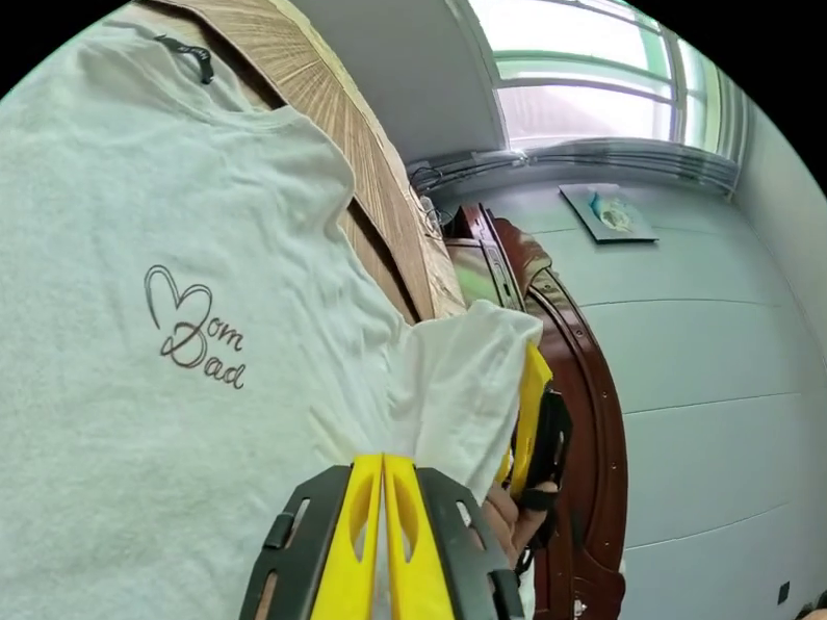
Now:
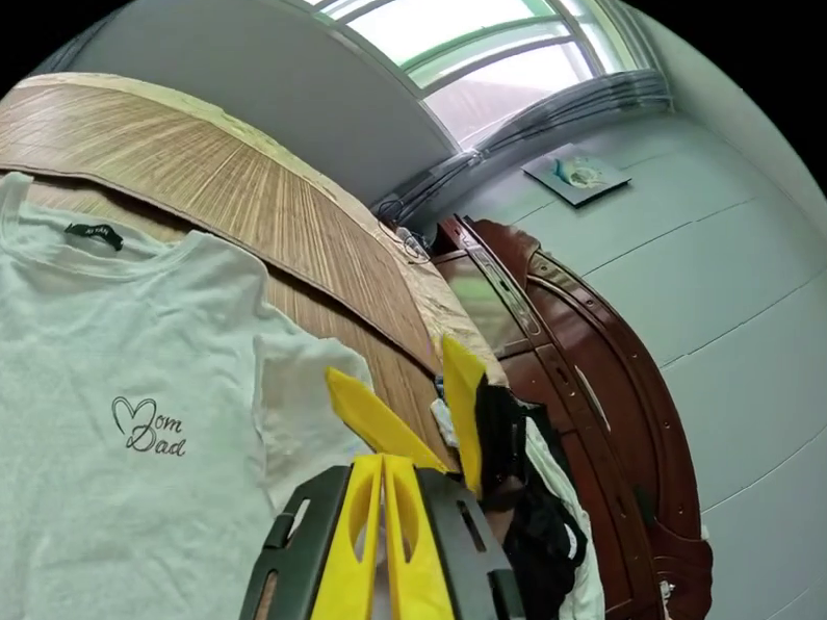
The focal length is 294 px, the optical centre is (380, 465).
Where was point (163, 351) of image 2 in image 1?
[232, 226]
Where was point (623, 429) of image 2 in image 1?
[575, 456]
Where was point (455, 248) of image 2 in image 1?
[469, 235]
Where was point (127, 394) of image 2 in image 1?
[173, 267]
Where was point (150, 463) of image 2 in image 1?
[195, 390]
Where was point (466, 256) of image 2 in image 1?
[479, 248]
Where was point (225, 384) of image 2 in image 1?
[293, 303]
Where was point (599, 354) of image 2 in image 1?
[572, 380]
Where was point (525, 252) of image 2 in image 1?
[533, 263]
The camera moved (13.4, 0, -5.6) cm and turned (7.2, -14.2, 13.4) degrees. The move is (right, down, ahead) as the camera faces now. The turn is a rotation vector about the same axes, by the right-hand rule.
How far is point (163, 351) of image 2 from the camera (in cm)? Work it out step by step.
In image 1: (232, 226)
Lens distortion: too large to triangulate
Depth by eye: about 24.5 cm
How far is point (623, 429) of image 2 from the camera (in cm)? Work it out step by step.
In image 1: (575, 456)
Lens distortion: too large to triangulate
Depth by eye: about 119.3 cm
